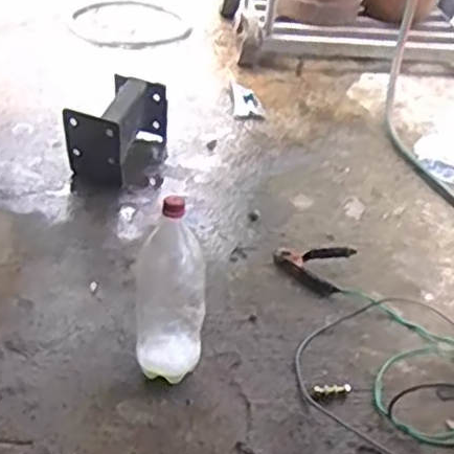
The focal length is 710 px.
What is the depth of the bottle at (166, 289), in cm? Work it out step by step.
Opposite edges: (170, 194), (169, 383)
Actual span: about 26.8 cm
Apparent span = sqrt((170 - 169)^2 + (383 - 194)^2) = 189 px
Distance = focal length * actual span / apparent span = 710 * 26.8 / 189 = 100.7 cm
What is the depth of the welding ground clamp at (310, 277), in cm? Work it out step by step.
Opposite edges: (272, 256), (356, 252)
Actual span: about 14.8 cm
Apparent span = sqrt((356 - 272)^2 + (256 - 252)^2) = 84 px
Distance = focal length * actual span / apparent span = 710 * 14.8 / 84 = 125.1 cm
